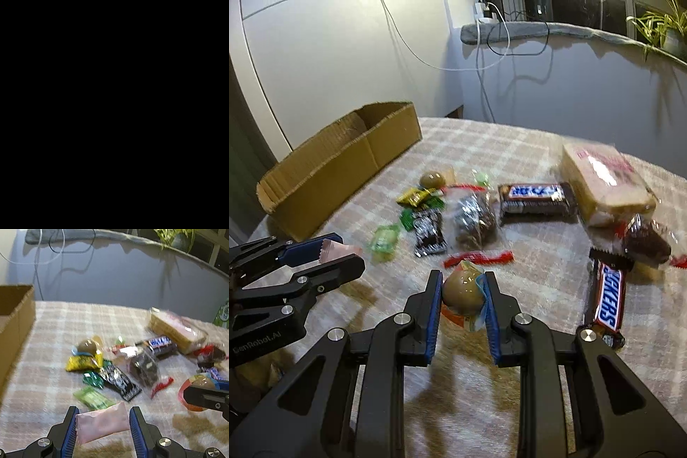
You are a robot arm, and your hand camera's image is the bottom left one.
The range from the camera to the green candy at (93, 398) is 16.1 centimetres.
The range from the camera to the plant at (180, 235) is 63.3 centimetres.
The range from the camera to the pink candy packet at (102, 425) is 10.3 centimetres.
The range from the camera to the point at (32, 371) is 18.0 centimetres.
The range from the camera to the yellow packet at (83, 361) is 19.7 centimetres.
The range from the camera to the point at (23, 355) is 19.9 centimetres.
